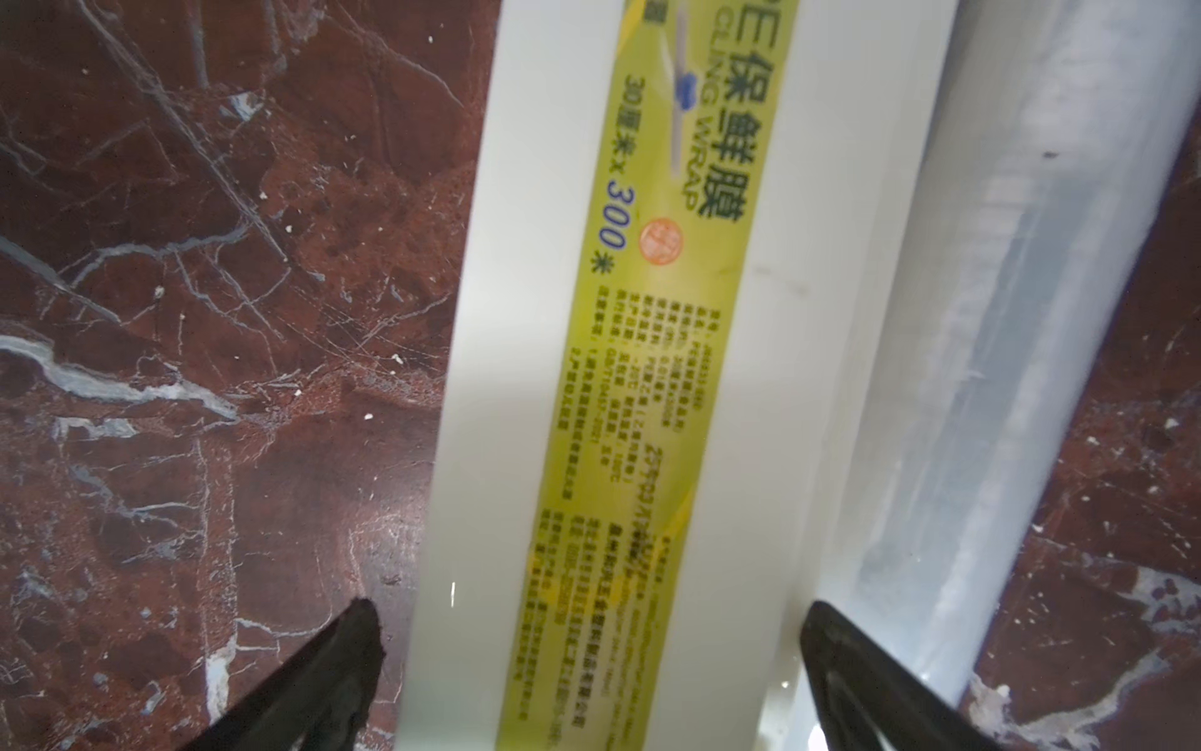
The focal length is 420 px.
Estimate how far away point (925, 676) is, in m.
0.167
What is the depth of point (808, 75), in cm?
8.1
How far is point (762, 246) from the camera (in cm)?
8.3
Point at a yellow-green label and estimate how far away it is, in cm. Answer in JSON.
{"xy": [698, 69], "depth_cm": 8.0}
